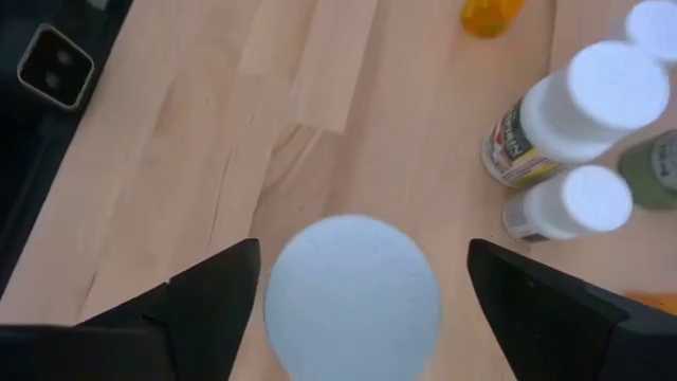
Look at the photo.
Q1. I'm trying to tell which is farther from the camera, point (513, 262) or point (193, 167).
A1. point (193, 167)

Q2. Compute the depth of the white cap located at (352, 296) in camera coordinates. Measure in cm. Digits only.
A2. 9.1

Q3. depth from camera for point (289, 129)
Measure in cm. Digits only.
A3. 24.9

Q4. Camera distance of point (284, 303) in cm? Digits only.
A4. 9.2

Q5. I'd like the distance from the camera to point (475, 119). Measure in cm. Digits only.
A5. 24.8

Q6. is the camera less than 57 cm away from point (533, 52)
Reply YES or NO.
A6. YES

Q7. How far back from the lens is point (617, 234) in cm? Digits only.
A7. 22.7

